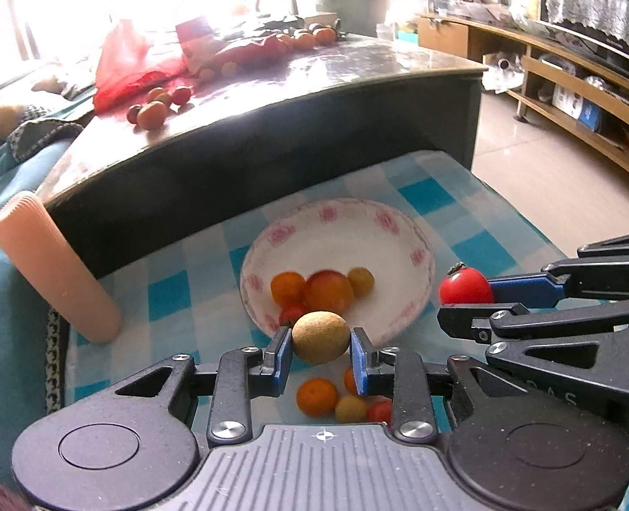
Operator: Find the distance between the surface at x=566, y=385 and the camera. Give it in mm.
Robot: 63 mm
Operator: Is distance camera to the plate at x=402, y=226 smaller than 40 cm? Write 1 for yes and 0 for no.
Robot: 1
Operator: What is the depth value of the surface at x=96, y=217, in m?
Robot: 0.316 m
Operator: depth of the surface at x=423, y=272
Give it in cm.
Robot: 28.1 cm
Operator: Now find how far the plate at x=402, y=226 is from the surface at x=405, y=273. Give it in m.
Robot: 0.051 m
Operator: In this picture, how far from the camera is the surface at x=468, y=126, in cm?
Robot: 43.5 cm
